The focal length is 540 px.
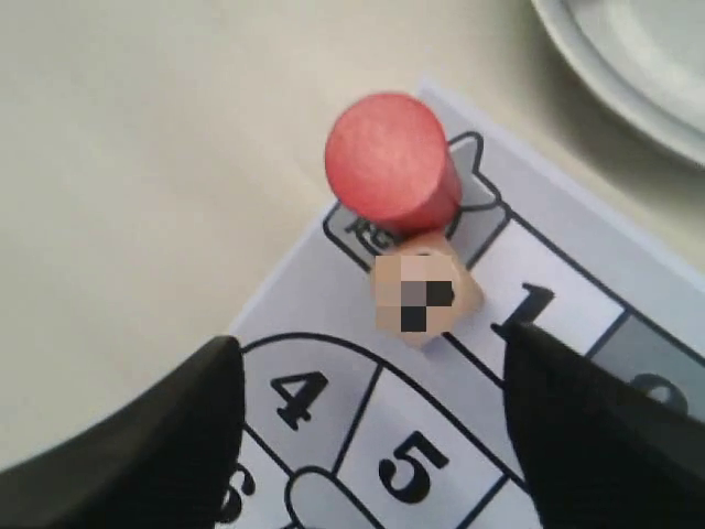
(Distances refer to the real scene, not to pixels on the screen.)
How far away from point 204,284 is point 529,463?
0.15 meters

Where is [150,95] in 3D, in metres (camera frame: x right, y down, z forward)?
(-0.084, -0.062, 0.228)

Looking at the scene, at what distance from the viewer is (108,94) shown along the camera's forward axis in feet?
0.77

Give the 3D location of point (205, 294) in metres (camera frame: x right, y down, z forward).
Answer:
(-0.058, 0.021, 0.215)

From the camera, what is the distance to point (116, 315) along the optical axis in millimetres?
225

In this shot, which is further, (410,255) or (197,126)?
(197,126)

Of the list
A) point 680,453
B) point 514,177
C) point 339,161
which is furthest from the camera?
point 514,177

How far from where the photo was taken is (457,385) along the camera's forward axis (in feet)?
0.62

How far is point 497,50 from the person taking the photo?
0.19 metres

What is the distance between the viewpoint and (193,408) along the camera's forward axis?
3.48 inches

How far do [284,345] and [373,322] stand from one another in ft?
0.12

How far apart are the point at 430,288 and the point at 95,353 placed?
147 millimetres

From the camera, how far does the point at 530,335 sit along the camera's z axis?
0.11m

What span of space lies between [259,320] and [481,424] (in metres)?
0.09

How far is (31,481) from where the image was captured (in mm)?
64

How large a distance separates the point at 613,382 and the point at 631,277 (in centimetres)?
10.1

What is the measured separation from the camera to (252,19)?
0.717 ft

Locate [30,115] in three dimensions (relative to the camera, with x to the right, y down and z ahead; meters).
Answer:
(-0.142, -0.057, 0.243)

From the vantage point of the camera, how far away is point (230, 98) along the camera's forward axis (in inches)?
8.61

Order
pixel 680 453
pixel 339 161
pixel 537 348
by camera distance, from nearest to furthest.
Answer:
pixel 680 453, pixel 537 348, pixel 339 161

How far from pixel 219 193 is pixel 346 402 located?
0.10 meters

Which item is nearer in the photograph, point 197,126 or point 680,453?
point 680,453
